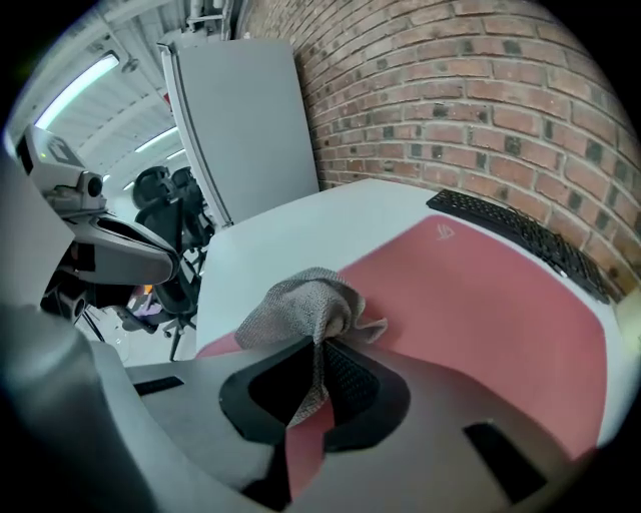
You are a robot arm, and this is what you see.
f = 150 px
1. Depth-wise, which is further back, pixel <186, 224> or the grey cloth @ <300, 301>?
pixel <186, 224>
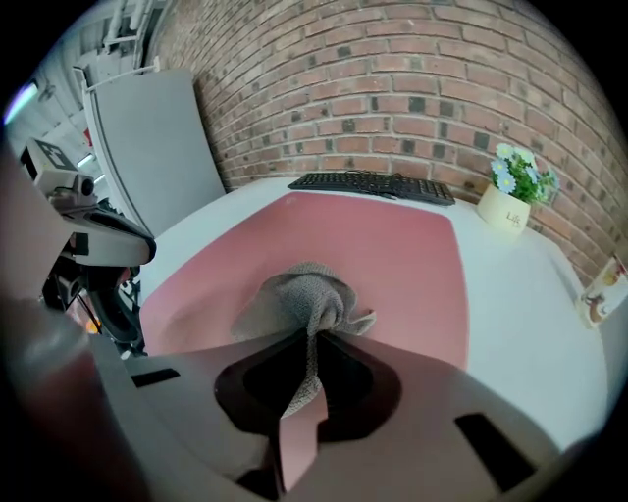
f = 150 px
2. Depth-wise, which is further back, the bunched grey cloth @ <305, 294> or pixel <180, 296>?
pixel <180, 296>
